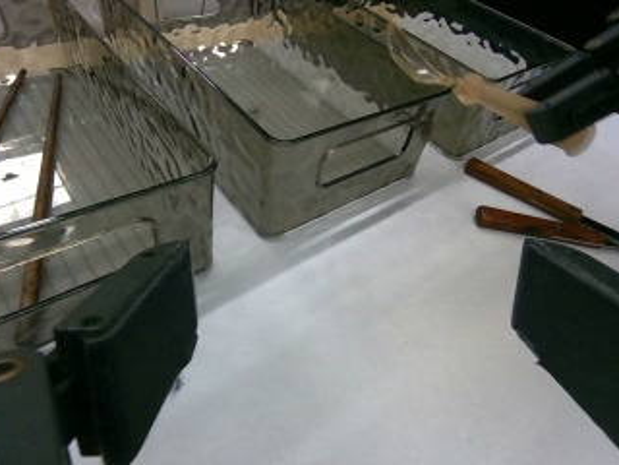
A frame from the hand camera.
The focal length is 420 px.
The wooden-handled fork at pixel (x=581, y=233) sits 31 cm from the camera.
The distance between the lens and the wooden-handled knife at pixel (x=530, y=200) is 33 cm.
The spot at pixel (x=76, y=396) lies at roughly 6 cm from the camera.
